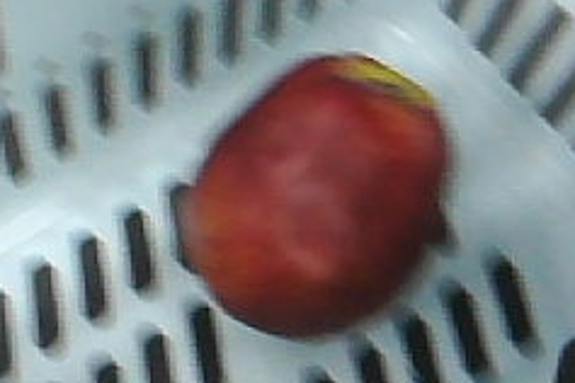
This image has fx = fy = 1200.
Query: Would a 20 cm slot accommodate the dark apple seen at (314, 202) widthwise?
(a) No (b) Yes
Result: b
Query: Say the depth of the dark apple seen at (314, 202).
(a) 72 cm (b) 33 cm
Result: b
